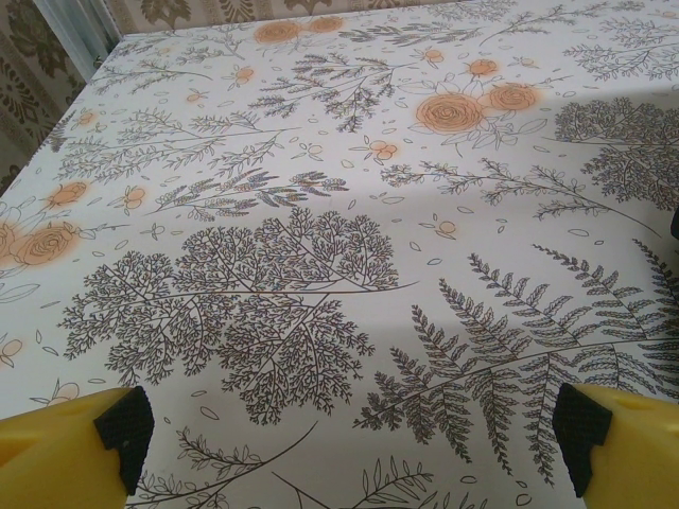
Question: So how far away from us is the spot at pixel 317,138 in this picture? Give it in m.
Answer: 0.251 m

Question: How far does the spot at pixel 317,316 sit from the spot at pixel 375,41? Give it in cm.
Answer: 24.0 cm

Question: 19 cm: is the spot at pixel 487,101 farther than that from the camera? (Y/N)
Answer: Y

